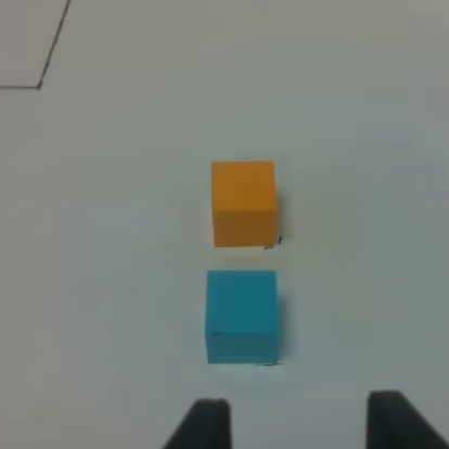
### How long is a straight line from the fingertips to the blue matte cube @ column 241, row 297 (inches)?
~10.0 inches.

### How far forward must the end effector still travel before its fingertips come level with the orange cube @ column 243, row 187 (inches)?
~12.0 inches.

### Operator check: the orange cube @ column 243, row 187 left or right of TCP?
Left.

